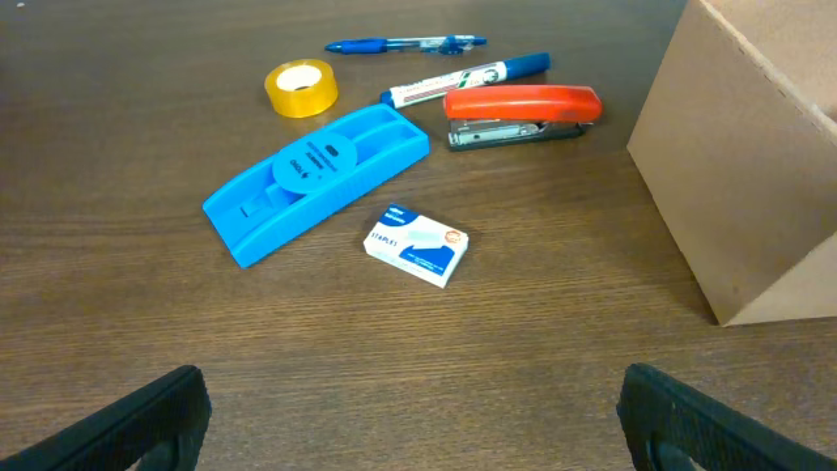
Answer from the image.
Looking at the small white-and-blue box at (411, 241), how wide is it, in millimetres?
Close to 32 millimetres.
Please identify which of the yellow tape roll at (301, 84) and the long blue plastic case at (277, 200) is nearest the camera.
The long blue plastic case.
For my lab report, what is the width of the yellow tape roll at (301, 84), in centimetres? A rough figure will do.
Somewhere near 5 centimetres.
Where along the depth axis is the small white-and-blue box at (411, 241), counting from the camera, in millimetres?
Approximately 235 millimetres.
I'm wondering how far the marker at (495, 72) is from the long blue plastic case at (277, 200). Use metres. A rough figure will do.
Roughly 0.19 metres.
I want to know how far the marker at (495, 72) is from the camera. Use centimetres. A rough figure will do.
The camera is 33 centimetres from the marker at (495, 72).
